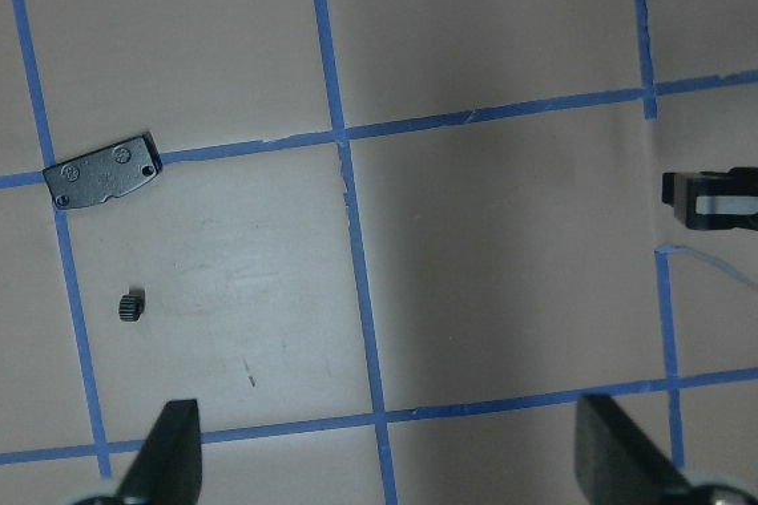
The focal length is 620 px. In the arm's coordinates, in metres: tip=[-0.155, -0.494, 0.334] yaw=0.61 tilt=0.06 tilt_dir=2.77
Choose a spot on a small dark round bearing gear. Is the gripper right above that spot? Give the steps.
Small dark round bearing gear: pixel (133, 304)
Going straight down, the gripper lands at: (370, 233)
Error right in the picture ≈ -0.193 m
Error up in the picture ≈ -0.053 m
Picture right, in the arm's axes = (cos(yaw), sin(yaw)) = (cos(0.61), sin(0.61)) = (0.820, 0.573)
Picture up, in the arm's axes = (-sin(yaw), cos(yaw)) = (-0.573, 0.820)
Move = error right × picture right + error up × picture up = -0.193 × (0.820, 0.573) + (-0.053) × (-0.573, 0.820) = (-0.128, -0.154) m
Target = tip + move = (-0.155, -0.494) + (-0.128, -0.154) = (-0.283, -0.648) m
Distance to move = √((-0.128)² + (-0.154)²) = 0.200 m
Lined up (within 0.02 m)? 0.200 ≥ 0.02, so no
